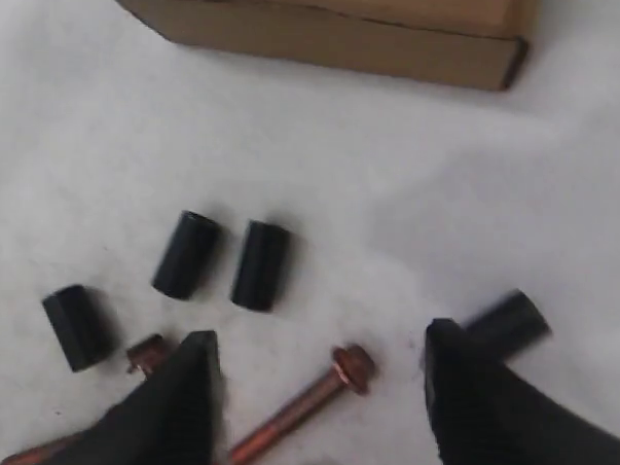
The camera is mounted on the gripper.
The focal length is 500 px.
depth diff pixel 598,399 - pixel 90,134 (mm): -44
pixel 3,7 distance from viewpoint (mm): 241
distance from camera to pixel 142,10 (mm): 190
